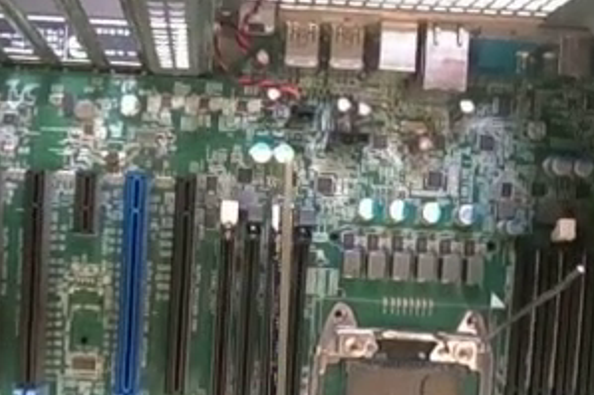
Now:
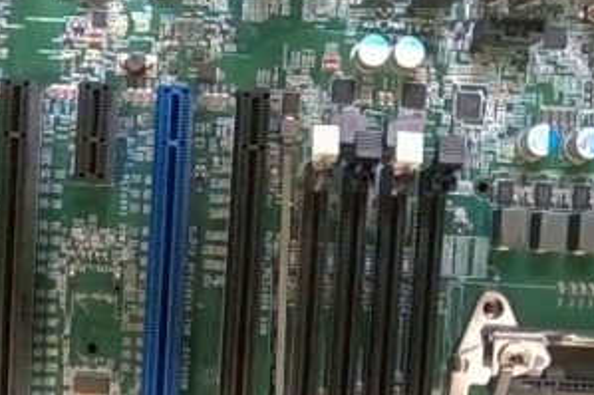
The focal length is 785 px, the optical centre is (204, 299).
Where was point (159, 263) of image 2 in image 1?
[127, 285]
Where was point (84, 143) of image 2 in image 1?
[79, 209]
